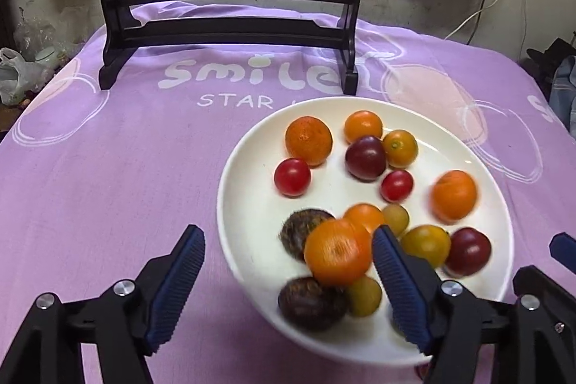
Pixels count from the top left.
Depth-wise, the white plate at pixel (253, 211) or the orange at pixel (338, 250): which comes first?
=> the orange
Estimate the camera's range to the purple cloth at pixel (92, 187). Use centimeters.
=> 23.4cm
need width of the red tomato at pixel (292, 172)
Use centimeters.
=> 3.0cm
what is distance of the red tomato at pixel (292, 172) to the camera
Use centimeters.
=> 22.9cm
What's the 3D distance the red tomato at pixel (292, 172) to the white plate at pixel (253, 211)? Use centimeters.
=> 4.4cm
